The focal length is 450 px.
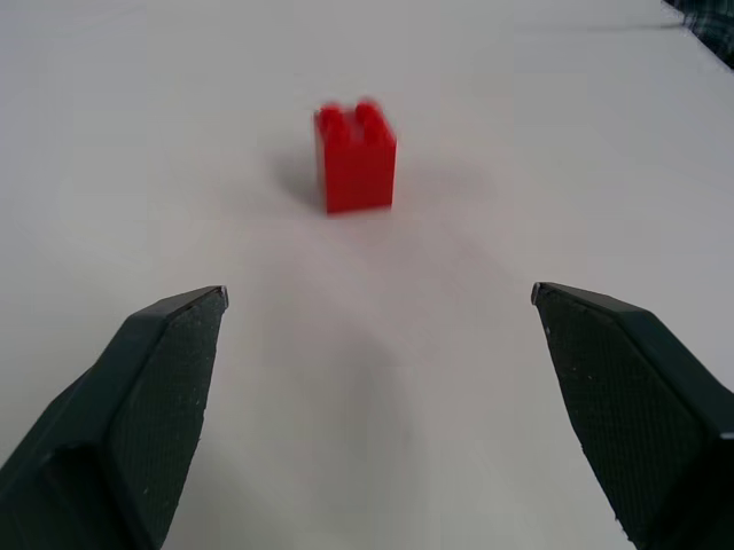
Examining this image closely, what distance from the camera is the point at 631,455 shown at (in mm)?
67

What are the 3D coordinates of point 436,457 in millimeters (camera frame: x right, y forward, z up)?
(19, 116, -48)

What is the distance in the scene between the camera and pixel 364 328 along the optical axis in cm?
15.4

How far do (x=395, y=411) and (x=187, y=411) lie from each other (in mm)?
67

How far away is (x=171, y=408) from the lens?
2.80 inches

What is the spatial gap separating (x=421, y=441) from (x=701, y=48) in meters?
0.37

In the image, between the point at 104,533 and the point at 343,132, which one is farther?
the point at 343,132

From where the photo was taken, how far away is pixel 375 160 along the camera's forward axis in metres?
0.18

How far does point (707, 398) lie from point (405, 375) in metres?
0.09

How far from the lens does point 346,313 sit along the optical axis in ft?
0.52

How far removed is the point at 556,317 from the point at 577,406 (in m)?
0.02

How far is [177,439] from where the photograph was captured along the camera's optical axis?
7.3cm

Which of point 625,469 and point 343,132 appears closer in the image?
point 625,469

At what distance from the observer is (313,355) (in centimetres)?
14.5

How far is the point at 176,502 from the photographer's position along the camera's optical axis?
0.237 ft

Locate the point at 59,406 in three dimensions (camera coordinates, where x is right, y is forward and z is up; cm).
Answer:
(-3.9, 5.9, -1.8)

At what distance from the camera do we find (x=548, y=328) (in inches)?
3.78

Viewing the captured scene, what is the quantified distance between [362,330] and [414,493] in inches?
2.24

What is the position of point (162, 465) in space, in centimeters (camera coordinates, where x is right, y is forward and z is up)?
(-3.0, 6.7, -2.9)
